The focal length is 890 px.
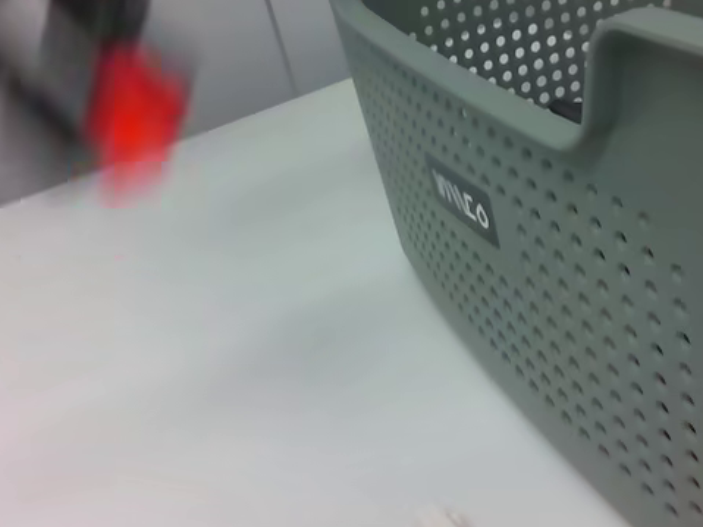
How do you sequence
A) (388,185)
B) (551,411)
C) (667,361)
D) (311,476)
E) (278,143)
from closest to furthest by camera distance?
(667,361)
(551,411)
(311,476)
(388,185)
(278,143)

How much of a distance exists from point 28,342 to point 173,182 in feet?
0.585

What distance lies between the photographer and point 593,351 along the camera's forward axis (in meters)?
0.264

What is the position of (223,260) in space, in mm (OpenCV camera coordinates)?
(-76, -2, 539)

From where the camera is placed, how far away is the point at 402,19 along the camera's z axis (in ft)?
1.493

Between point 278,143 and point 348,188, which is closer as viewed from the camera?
point 348,188

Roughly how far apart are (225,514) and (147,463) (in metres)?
0.056

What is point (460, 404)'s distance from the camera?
0.383 metres

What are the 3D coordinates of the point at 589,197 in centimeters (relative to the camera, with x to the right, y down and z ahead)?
(6.2, -1.7, 22.8)

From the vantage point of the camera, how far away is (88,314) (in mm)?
526

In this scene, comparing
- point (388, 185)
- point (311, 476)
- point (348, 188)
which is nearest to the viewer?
point (311, 476)

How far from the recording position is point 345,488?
0.362 metres

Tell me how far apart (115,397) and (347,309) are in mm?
122

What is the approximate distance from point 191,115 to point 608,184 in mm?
641

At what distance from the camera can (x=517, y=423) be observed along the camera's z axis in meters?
0.365

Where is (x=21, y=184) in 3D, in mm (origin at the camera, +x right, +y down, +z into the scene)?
(-291, -71, 809)

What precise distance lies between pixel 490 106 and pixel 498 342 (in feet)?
0.401

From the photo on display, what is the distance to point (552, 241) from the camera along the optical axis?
0.847ft

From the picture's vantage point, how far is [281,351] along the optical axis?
17.66 inches

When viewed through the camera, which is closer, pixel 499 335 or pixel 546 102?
pixel 499 335

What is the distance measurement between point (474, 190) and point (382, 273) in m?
0.189

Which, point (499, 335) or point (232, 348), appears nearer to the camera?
point (499, 335)

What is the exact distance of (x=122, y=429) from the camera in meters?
0.431
